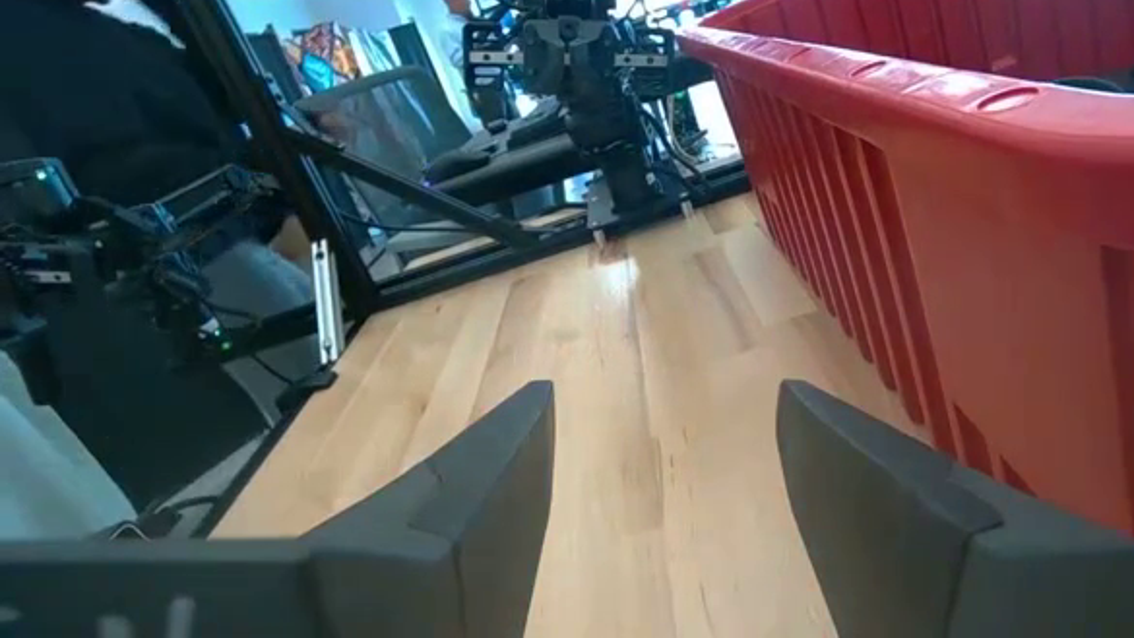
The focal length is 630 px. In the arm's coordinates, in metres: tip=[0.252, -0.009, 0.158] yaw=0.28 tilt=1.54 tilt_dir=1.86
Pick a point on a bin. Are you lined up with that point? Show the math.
Bin: pixel (1028, 291)
Going straight down, the gripper lands: below the image
Gap right in the image ~ 0.080 m
Gap up in the image ~ 0.038 m
Image right, in the arm's axes = (cos(yaw), sin(yaw)) = (cos(0.28), sin(0.28)) = (0.961, 0.276)
Image up, in the arm's axes = (-sin(yaw), cos(yaw)) = (-0.276, 0.961)
Move = gap right * image right + gap up * image up = 0.080 * (0.961, 0.276) + 0.038 * (-0.276, 0.961) = (0.066, 0.059) m
Target = tip + move = (0.252, -0.009) + (0.066, 0.059) = (0.318, 0.050) m
Distance to move = sqrt(0.066**2 + 0.059**2) = 0.089 m
Lined up (within 0.02 m)? 0.089 >= 0.02, so no
